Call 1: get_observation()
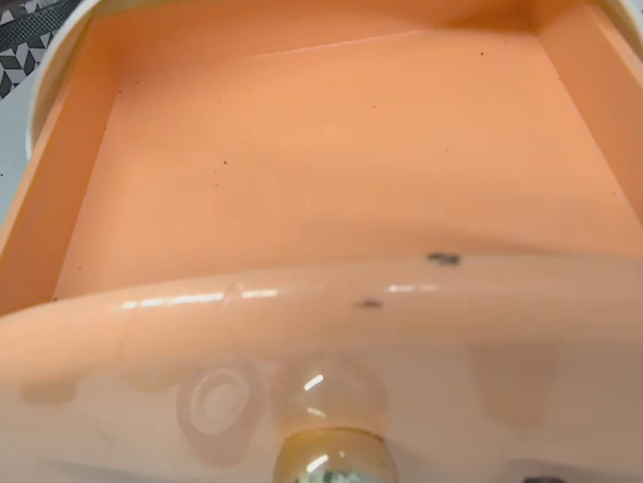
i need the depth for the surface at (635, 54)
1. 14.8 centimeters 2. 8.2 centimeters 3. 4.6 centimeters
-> 1. 14.8 centimeters
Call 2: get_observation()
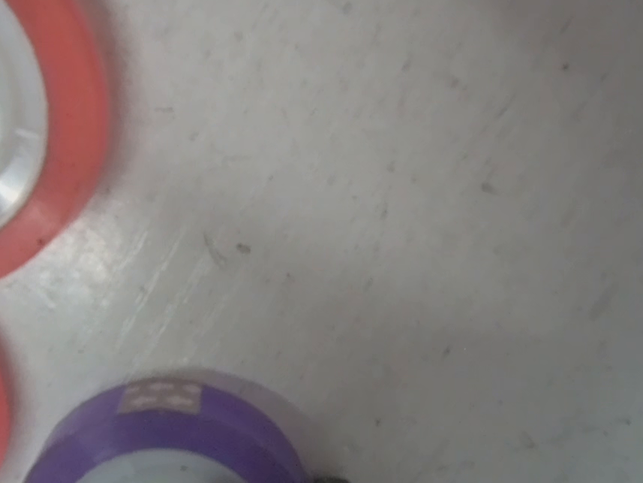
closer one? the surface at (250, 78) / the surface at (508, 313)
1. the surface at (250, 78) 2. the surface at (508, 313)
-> 1. the surface at (250, 78)
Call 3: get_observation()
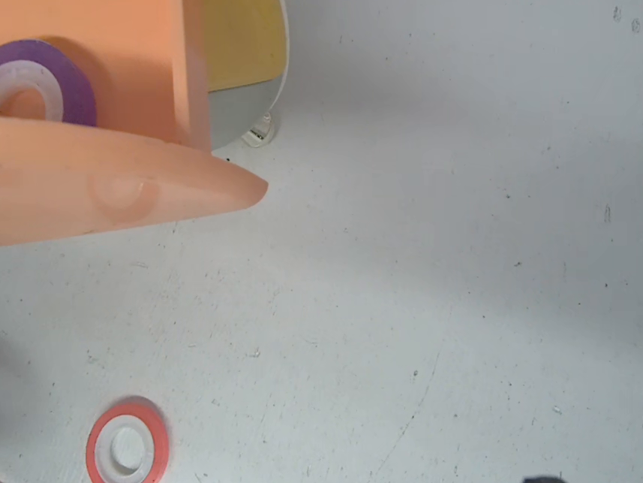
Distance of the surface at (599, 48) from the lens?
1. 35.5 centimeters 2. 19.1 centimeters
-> 1. 35.5 centimeters
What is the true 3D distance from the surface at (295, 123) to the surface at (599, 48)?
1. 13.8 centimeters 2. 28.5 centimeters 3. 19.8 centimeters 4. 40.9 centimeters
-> 3. 19.8 centimeters
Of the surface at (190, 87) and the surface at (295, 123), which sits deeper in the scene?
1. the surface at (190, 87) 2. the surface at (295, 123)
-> 2. the surface at (295, 123)
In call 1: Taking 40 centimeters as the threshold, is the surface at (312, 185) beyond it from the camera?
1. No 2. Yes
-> 1. No
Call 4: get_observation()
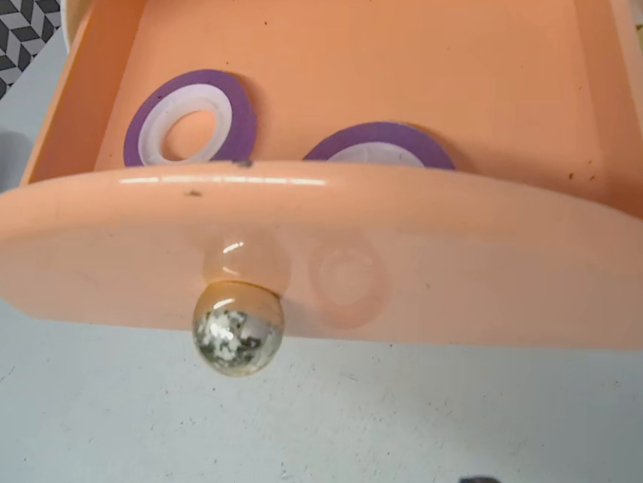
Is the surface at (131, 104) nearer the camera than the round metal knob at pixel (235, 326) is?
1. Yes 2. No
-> 2. No
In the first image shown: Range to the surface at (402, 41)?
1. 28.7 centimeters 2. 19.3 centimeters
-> 2. 19.3 centimeters
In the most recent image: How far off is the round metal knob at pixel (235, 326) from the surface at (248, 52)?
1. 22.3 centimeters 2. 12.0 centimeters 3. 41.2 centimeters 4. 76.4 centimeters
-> 2. 12.0 centimeters
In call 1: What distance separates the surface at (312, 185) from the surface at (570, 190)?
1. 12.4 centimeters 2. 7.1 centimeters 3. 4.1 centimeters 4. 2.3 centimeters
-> 2. 7.1 centimeters
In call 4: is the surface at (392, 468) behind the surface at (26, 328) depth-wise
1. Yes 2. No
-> 2. No
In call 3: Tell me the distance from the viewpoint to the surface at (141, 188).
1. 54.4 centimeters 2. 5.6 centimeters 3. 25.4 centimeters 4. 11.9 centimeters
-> 4. 11.9 centimeters
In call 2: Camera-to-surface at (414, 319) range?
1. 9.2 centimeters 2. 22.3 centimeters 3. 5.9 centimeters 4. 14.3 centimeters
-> 1. 9.2 centimeters
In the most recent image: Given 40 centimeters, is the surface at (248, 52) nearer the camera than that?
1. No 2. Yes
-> 2. Yes
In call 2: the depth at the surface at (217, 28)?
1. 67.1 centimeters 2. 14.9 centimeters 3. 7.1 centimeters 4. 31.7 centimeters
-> 3. 7.1 centimeters
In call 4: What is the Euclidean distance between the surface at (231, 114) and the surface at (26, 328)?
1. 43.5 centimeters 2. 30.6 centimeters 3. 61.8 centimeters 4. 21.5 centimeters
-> 2. 30.6 centimeters
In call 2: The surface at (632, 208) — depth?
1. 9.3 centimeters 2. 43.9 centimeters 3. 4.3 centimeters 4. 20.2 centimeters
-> 1. 9.3 centimeters
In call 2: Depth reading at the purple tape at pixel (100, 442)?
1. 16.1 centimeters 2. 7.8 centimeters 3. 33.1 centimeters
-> 2. 7.8 centimeters
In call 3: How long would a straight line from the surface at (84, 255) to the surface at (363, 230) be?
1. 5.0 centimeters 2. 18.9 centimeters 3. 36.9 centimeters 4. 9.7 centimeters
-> 2. 18.9 centimeters
